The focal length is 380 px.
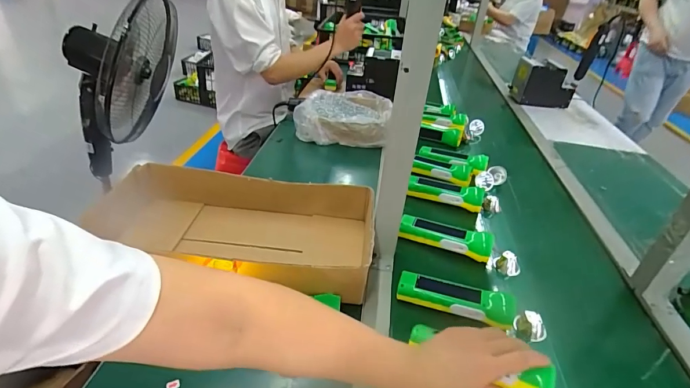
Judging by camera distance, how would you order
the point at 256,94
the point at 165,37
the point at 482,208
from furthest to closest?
1. the point at 256,94
2. the point at 165,37
3. the point at 482,208

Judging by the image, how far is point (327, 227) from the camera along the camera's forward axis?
691 millimetres

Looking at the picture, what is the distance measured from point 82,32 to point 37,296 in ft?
3.12

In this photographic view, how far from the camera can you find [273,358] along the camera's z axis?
0.34 meters

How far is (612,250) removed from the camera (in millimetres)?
707

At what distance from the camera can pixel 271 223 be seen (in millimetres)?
705

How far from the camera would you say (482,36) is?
97.91 inches

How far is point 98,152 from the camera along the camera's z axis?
101.4cm

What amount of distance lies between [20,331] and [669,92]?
8.740 ft

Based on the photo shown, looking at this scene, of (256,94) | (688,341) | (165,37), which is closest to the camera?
(688,341)

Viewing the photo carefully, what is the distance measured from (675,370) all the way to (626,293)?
0.14 meters

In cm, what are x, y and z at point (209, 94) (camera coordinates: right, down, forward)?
(-95.4, -70.1, 269.0)

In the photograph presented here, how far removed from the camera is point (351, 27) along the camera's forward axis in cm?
118.7

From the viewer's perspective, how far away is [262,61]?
1.14 m

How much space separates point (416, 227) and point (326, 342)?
348 millimetres

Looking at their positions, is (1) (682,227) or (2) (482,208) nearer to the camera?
(1) (682,227)

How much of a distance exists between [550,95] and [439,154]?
67.3 centimetres

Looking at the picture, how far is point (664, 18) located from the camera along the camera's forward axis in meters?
1.81

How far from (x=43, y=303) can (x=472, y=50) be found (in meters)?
2.34

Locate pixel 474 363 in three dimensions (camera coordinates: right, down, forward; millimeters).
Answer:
(136, 178, 400)

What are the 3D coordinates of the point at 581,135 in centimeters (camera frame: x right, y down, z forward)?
(75.3, -18.7, 121.3)

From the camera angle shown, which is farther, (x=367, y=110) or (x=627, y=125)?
(x=627, y=125)

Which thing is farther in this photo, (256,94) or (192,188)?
(256,94)
